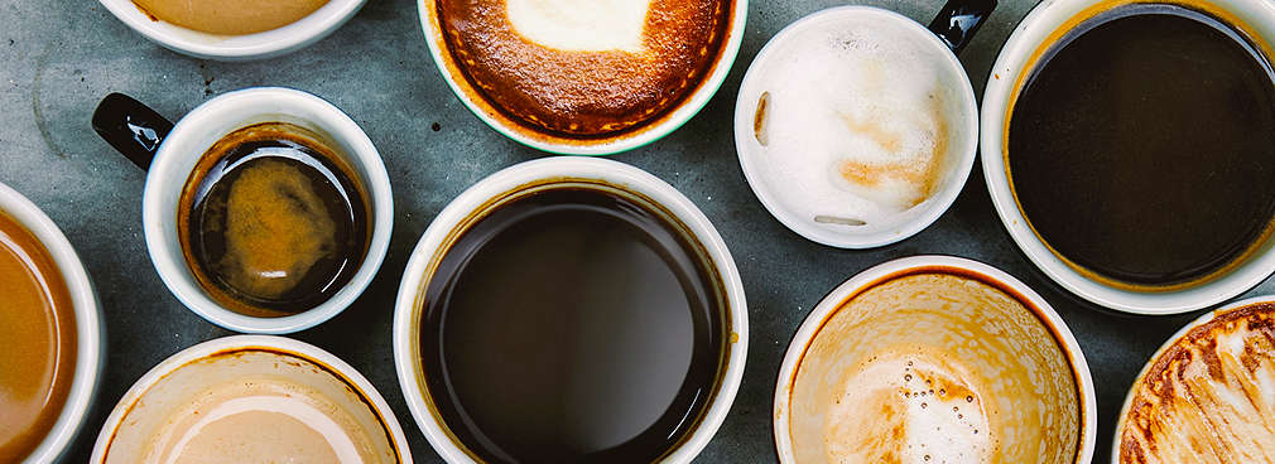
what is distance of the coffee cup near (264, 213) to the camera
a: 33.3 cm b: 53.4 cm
a
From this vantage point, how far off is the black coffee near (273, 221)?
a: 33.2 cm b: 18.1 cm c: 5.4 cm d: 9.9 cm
a
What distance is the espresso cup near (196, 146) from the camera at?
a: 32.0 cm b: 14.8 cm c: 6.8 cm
a
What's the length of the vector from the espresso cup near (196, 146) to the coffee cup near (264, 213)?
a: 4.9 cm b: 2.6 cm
b
